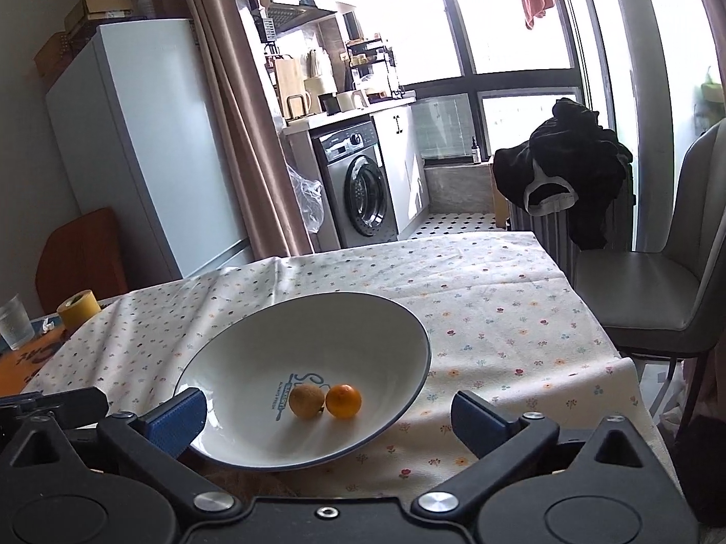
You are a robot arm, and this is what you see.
Prompt: Let's figure out how wide the brownish kiwi is. [millimetres]
Response: 26 millimeters.

Prompt: What is the distance between the camera and the yellow tape roll, in millimetres?
Response: 573 millimeters.

Prompt: Compare the grey chair with the brownish kiwi: which one is closer to the camera?
Response: The brownish kiwi.

